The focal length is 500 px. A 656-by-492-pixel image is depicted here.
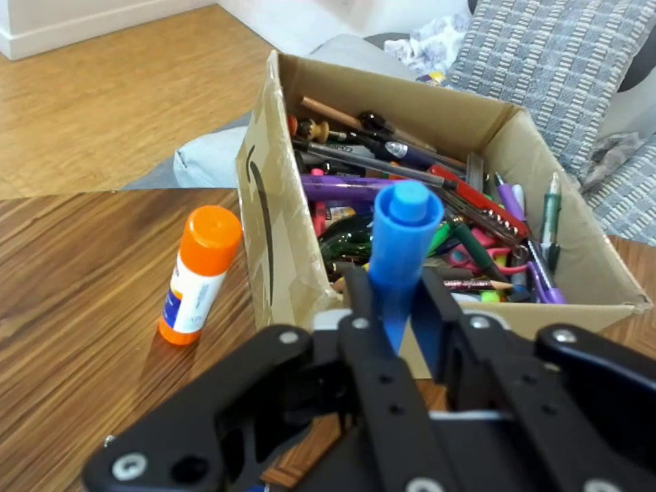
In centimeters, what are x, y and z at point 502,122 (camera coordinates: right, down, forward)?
(15.2, -10.8, 44.8)

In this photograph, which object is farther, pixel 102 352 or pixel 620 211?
pixel 620 211

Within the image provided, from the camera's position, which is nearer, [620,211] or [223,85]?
[620,211]

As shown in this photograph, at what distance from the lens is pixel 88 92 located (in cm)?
181.5

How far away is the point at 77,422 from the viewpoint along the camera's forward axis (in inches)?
10.09

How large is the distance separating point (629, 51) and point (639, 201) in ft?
1.461

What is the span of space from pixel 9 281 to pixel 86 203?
0.076 metres

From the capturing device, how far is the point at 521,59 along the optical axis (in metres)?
1.462

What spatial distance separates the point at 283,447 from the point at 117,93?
6.665ft

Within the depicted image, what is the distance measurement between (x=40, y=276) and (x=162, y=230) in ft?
0.276

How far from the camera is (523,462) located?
0.086m

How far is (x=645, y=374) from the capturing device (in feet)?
0.358

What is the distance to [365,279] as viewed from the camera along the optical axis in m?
0.158

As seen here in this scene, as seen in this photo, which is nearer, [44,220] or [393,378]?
[393,378]

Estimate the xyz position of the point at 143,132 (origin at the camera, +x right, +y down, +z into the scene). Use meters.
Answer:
(-0.670, -0.414, 1.790)

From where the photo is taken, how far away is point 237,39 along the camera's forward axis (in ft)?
7.980

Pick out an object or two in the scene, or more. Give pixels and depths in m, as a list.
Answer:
- glue stick (196, 286): 0.255 m
- table (32, 307): 0.282 m
- cardboard box (288, 281): 0.279 m

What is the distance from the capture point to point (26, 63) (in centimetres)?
178.7
